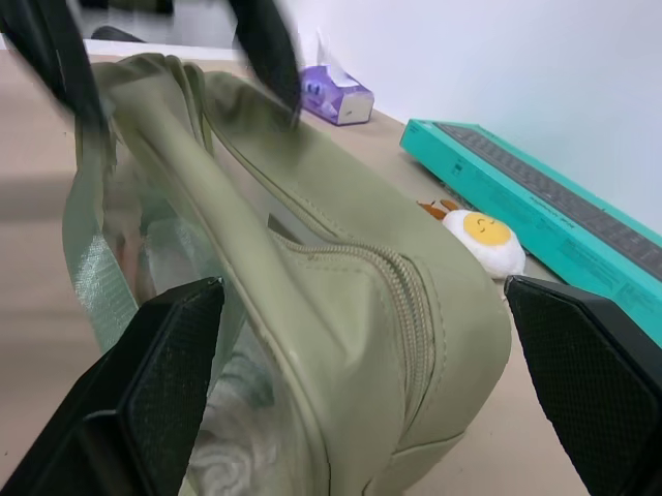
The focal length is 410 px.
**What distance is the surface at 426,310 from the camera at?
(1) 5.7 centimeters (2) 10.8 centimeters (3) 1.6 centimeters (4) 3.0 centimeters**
(2)

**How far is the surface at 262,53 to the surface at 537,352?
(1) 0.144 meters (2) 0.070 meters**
(1)

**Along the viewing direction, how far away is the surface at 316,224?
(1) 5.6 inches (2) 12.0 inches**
(1)

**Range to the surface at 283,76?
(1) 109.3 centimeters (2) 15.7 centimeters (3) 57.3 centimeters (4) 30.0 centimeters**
(2)

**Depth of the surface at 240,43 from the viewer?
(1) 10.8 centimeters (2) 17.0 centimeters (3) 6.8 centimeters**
(2)

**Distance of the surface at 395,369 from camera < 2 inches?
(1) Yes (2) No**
(2)

